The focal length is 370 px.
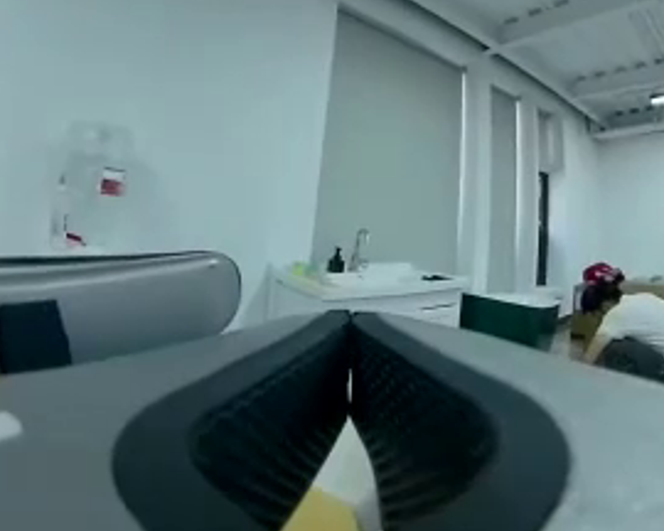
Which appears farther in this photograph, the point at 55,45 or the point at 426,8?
the point at 426,8

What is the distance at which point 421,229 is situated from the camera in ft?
8.74

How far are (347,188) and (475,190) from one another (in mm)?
1267

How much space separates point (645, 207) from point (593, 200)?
0.66 metres

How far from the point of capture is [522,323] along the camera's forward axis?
2185 millimetres

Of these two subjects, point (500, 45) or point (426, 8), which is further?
point (500, 45)

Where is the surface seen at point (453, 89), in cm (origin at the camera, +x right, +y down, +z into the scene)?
(101.6, -139.6, 271.8)

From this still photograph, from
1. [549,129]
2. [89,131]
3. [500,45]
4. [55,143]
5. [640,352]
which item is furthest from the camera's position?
[549,129]

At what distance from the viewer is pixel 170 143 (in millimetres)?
1557

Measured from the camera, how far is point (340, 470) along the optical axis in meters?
1.23

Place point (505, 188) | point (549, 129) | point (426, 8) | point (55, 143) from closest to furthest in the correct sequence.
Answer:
1. point (55, 143)
2. point (426, 8)
3. point (505, 188)
4. point (549, 129)

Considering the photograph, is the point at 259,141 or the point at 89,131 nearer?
the point at 89,131

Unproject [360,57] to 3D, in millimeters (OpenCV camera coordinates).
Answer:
(179, -1323, 2137)

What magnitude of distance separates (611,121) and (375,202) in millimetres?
3909

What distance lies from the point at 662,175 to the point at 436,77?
337.2 centimetres

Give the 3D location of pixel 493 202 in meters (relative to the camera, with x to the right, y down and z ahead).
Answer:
(1.463, -0.508, 3.213)

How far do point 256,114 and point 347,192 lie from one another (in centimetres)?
74.6

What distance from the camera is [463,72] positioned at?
9.150 ft

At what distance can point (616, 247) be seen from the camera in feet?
13.31

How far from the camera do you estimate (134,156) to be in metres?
1.48

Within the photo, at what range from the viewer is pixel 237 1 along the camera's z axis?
1.56 metres

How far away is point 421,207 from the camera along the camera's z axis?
262.9 cm

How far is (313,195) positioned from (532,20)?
7.559 feet
